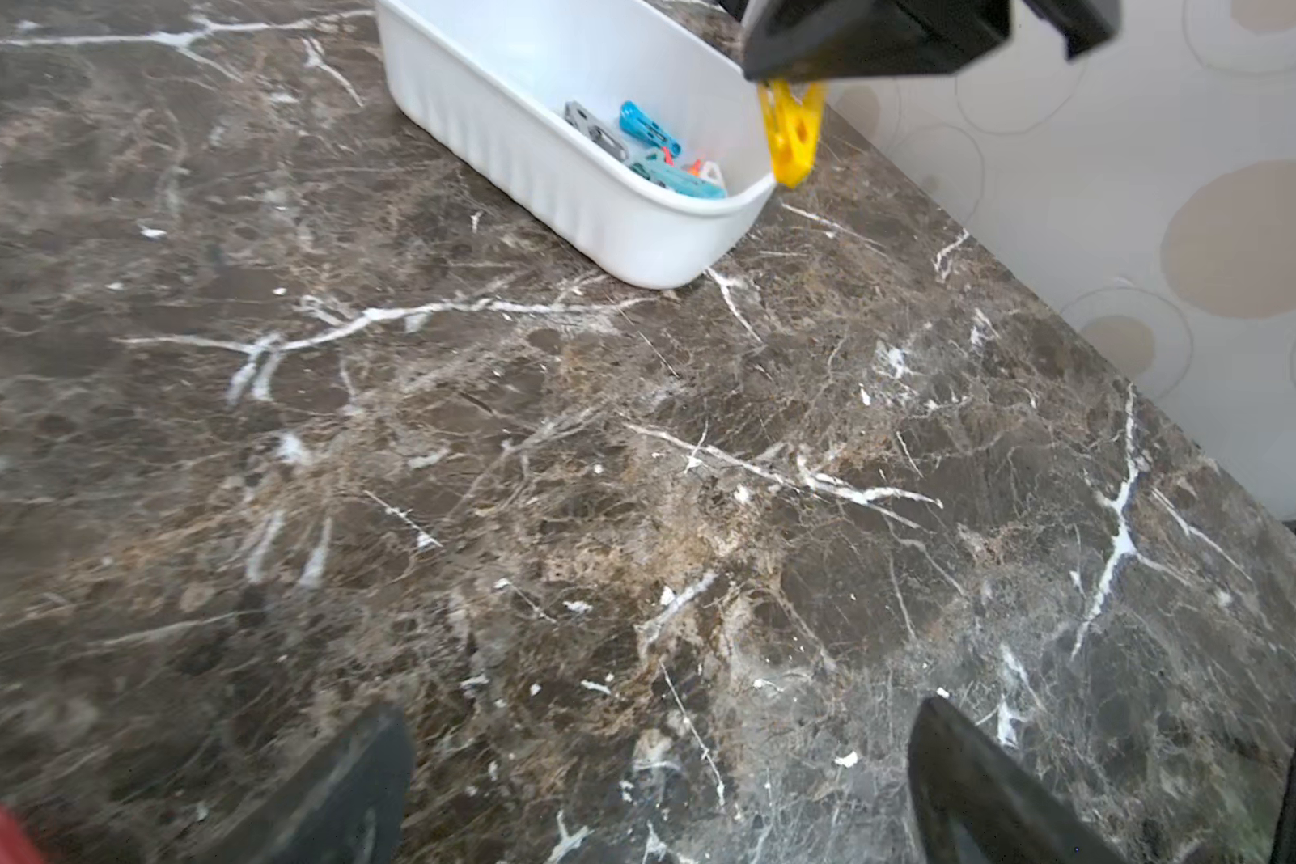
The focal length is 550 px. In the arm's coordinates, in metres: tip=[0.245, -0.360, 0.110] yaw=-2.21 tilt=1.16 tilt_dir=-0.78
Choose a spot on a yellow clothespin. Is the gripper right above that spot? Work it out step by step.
Yellow clothespin: pixel (794, 116)
Going straight down, the gripper lands at: (556, 797)
Offset right in the image ≈ 0.046 m
Offset up in the image ≈ 0.194 m
Image right, in the arm's axes = (cos(yaw), sin(yaw)) = (cos(-2.21), sin(-2.21)) = (-0.597, -0.803)
Image up, in the arm's axes = (-sin(yaw), cos(yaw)) = (0.803, -0.597)
Move = offset right · image right + offset up · image up = 0.046 · (-0.597, -0.803) + 0.194 · (0.803, -0.597) = (0.128, -0.153) m
Goal = tip + move = (0.245, -0.360) + (0.128, -0.153) = (0.373, -0.513) m
Distance to move = √(0.128² + (-0.153)²) = 0.199 m
Lined up (within 0.02 m)? 0.199 ≥ 0.02, so no
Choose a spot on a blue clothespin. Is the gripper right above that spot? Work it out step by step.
Blue clothespin: pixel (638, 124)
Going straight down, the gripper lands at: (556, 797)
Offset right in the image ≈ 0.011 m
Offset up in the image ≈ 0.363 m
Image right, in the arm's axes = (cos(yaw), sin(yaw)) = (cos(-2.21), sin(-2.21)) = (-0.597, -0.803)
Image up, in the arm's axes = (-sin(yaw), cos(yaw)) = (0.803, -0.597)
Move = offset right · image right + offset up · image up = 0.011 · (-0.597, -0.803) + 0.363 · (0.803, -0.597) = (0.285, -0.226) m
Goal = tip + move = (0.245, -0.360) + (0.285, -0.226) = (0.530, -0.586) m
Distance to move = √(0.285² + (-0.226)²) = 0.364 m
Lined up (within 0.02 m)? 0.364 ≥ 0.02, so no
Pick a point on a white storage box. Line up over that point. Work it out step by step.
White storage box: pixel (509, 29)
Going straight down, the gripper lands at: (556, 797)
Offset right in the image ≈ -0.087 m
Offset up in the image ≈ 0.420 m
Image right, in the arm's axes = (cos(yaw), sin(yaw)) = (cos(-2.21), sin(-2.21)) = (-0.597, -0.803)
Image up, in the arm's axes = (-sin(yaw), cos(yaw)) = (0.803, -0.597)
Move = offset right · image right + offset up · image up = -0.087 · (-0.597, -0.803) + 0.420 · (0.803, -0.597) = (0.389, -0.181) m
Goal = tip + move = (0.245, -0.360) + (0.389, -0.181) = (0.634, -0.541) m
Distance to move = √(0.389² + (-0.181)²) = 0.429 m
Lined up to begin with (within 0.02 m)? 0.429 ≥ 0.02, so no
